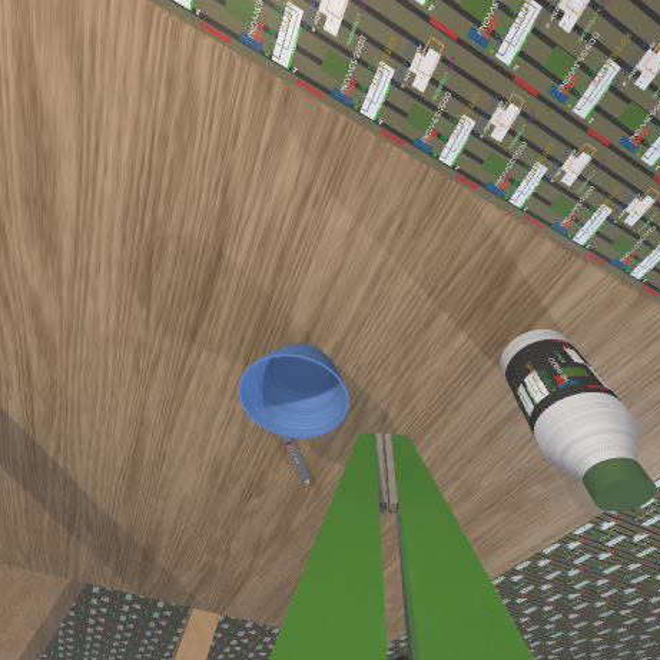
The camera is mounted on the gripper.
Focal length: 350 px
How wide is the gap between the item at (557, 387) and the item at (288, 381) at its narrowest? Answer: 4.9 in.
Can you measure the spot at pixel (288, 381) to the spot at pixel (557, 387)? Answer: 8.2 in.
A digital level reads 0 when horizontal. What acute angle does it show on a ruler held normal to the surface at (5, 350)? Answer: 90 degrees.
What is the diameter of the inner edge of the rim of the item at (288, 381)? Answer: 3.2 in.
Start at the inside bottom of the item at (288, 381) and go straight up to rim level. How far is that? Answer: 1.5 in.
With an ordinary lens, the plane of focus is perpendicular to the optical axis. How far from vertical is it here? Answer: 59 degrees.
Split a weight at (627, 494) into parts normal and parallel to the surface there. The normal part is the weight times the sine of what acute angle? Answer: 90 degrees.
